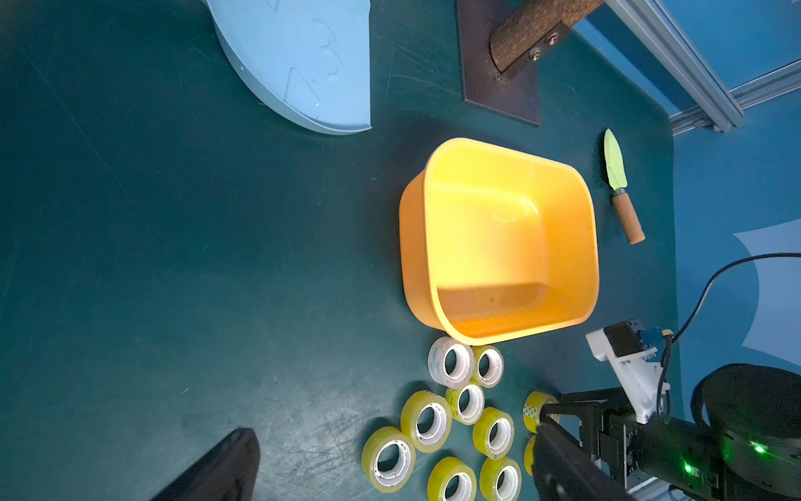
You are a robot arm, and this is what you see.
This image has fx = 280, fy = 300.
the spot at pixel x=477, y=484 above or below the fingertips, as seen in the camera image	below
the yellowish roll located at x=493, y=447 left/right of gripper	right
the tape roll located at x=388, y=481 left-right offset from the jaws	0.6 centimetres left
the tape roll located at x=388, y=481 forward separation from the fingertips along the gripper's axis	7.2 centimetres
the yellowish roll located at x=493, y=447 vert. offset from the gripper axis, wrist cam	20.7 centimetres down
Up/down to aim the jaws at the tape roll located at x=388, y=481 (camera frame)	down
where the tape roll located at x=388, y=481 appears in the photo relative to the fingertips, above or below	below
